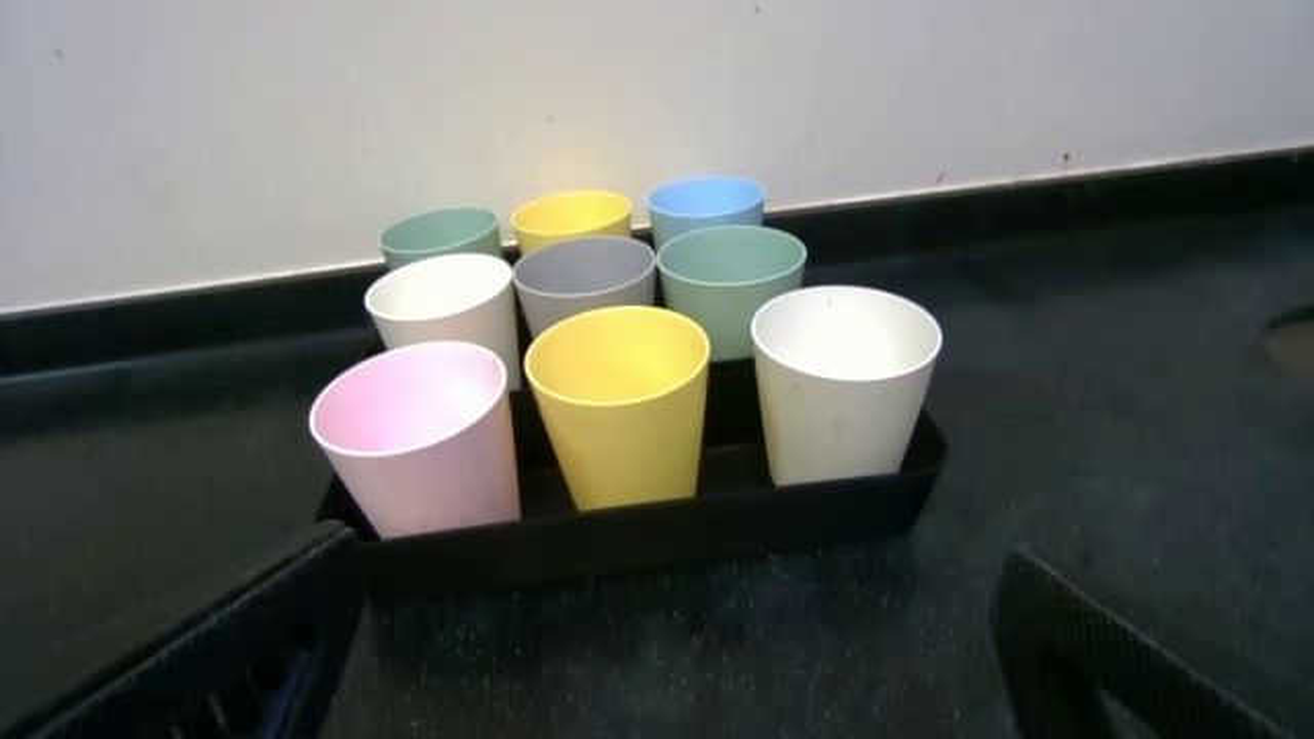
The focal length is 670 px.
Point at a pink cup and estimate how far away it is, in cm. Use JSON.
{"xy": [413, 411], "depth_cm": 29.4}
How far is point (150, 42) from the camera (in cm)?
42.6
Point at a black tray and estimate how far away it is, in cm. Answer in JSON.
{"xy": [746, 516], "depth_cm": 27.6}
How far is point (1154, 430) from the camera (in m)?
0.34
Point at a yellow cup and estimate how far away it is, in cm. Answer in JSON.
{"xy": [619, 360], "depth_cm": 30.9}
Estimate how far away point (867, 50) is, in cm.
48.5
